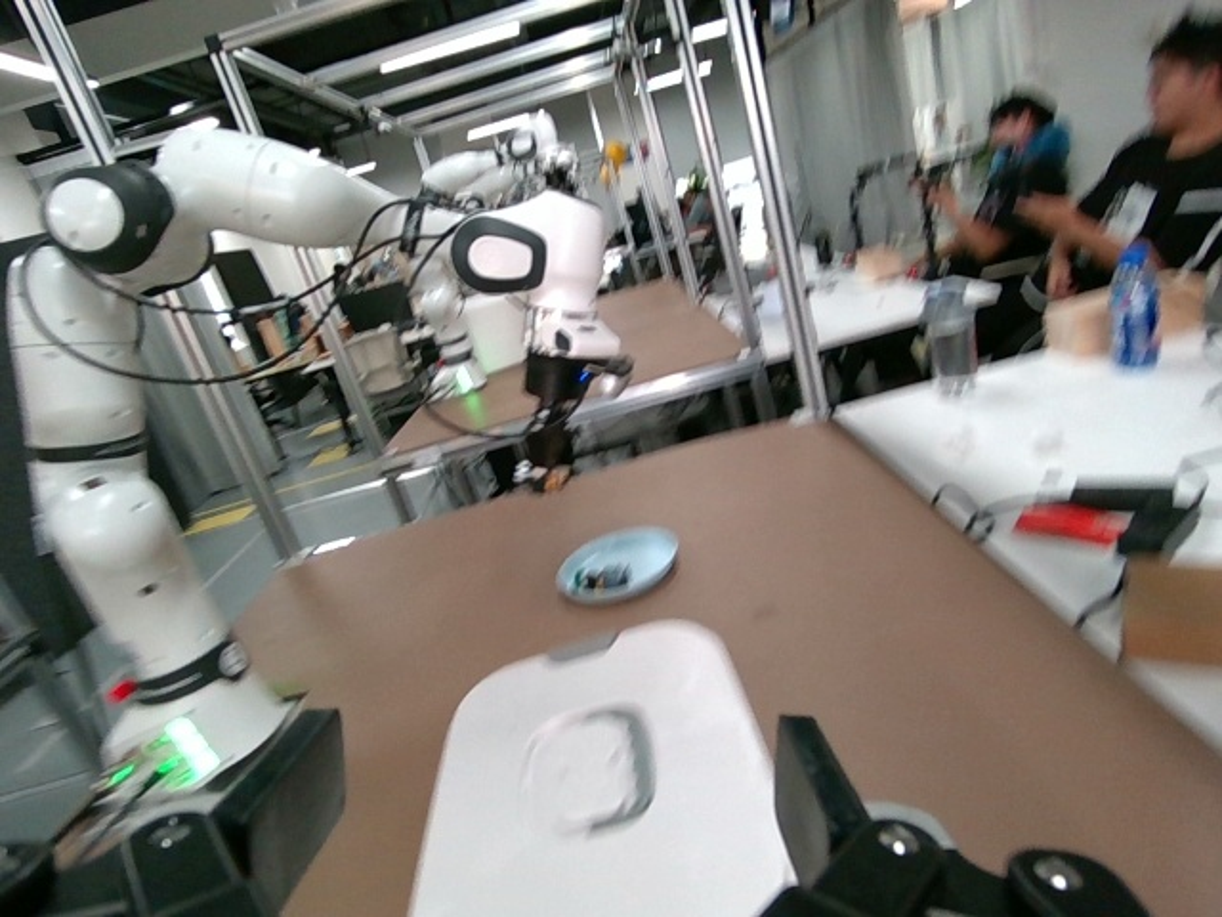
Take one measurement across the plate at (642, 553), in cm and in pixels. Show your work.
Actual size ≈ 18.9 cm
Opposite edges: (557, 586), (677, 546)
Size in pixels = √((677 − 557)² + (586 − 546)²) = 126 px
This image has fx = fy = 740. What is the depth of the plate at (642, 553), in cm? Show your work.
Distance from the camera = focal length × actual size / size in pixels = 740 × 18.9 / 126 = 111.0 cm
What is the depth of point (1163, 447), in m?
1.029
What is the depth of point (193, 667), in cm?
89.1
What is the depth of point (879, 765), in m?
0.650
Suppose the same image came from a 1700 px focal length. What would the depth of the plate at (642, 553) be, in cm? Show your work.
Distance from the camera = focal length × actual size / size in pixels = 1700 × 18.9 / 126 = 255.0 cm
